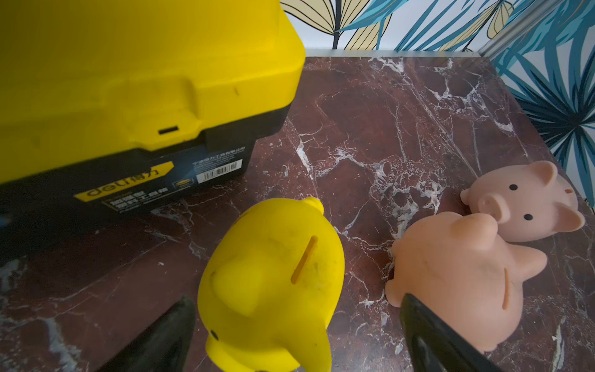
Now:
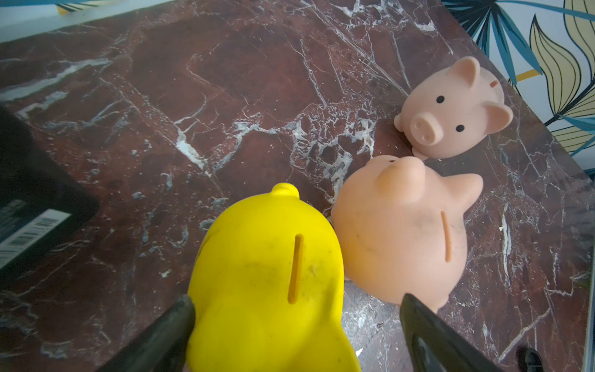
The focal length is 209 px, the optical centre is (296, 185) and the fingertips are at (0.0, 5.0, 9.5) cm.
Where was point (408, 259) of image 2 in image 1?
[468, 295]
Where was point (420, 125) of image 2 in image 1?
[489, 202]
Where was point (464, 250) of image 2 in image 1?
[519, 309]
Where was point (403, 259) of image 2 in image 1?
[463, 293]
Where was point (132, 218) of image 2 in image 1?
[259, 186]
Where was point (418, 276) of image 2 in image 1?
[476, 310]
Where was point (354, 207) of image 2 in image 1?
[426, 239]
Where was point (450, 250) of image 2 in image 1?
[508, 301]
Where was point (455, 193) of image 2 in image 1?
[519, 261]
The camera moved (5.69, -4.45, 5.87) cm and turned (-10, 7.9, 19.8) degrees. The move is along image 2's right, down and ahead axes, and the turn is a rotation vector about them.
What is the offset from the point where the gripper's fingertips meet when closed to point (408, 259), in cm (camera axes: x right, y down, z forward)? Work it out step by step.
In image 1: (468, 295)
Lens distortion: small
Without the rotation = (468, 295) rotated by (10, -7.9, -19.8) degrees = (435, 195)
Disparity in y = 195 - 259 = -64 px
Pixels from centre = 195 - 185 = 10 px
Depth = (focal length × move down - pixels from centre × move ahead) / disparity = (209 × (-4.45) - 10 × 5.87) / (-64) = (-930.05 - 58.7) / (-64) = -988.75 / (-64) = 15.4 cm
Right of the camera ≈ 8.3 cm
Down from the camera ≈ 5.2 cm
From the fingertips = (right, down, depth) - fingertips = (8.3, 5.2, 15.4) - (0.0, 5.0, 9.5) = (8.3, 0.2, 5.9) cm
Would closing now pinch that exact spot? no
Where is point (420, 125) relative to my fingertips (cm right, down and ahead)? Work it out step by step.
In image 1: (489, 202)
Lens distortion: small
Without the rotation = (489, 202) rotated by (10, -7.9, -19.8) degrees = (435, 110)
Disparity in x = 435 - 420 = 15 px
Pixels from centre = 435 - 296 = 139 px
Depth = (focal length × move right - pixels from centre × move ahead) / disparity = (209 × 5.69 - 139 × 5.87) / 15 = (1189.21 - 815.93) / 15 = 373.28 / 15 = 24.9 cm
Right of the camera ≈ 14.9 cm
Down from the camera ≈ -6.7 cm
From the fingertips = (right, down, depth) - fingertips = (14.9, -6.7, 24.9) - (0.0, 5.0, 9.5) = (14.9, -11.7, 15.4) cm
Would closing now pinch that exact spot? no
